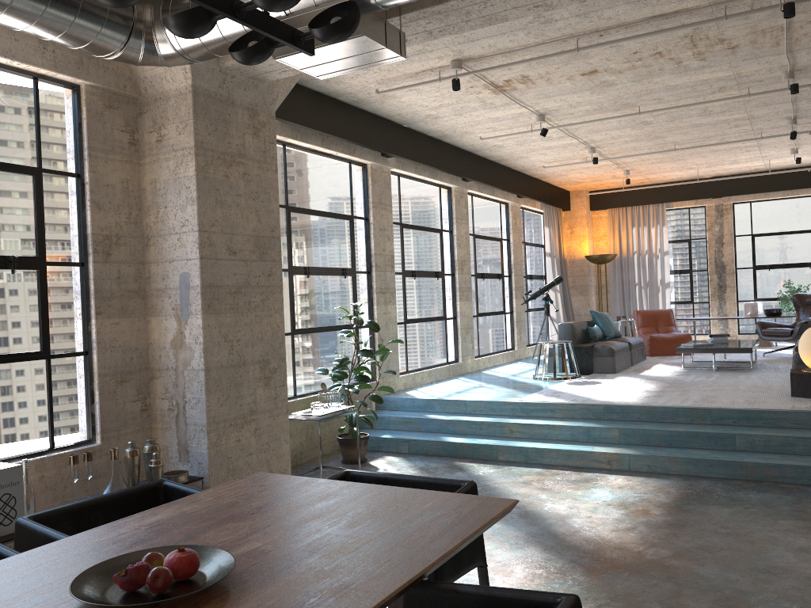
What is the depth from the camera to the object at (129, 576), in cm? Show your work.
Edge pixels: (117, 585), (150, 565)
Real span across the line of sight ≈ 10.5 cm
Span in pixels = √((150 - 117)² + (585 - 565)²) = 39 px
Focal length ≈ 700 px
Depth = focal length · real span / span in pixels = 700 · 10.5 / 39 = 188.5 cm
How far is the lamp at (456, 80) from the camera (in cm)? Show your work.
Edge pixels: (455, 59), (458, 91)
Real span across the line of sight ≈ 28.7 cm
Span in pixels = √((458 - 455)² + (91 - 59)²) = 32 px
Depth = focal length · real span / span in pixels = 700 · 28.7 / 32 = 627.8 cm
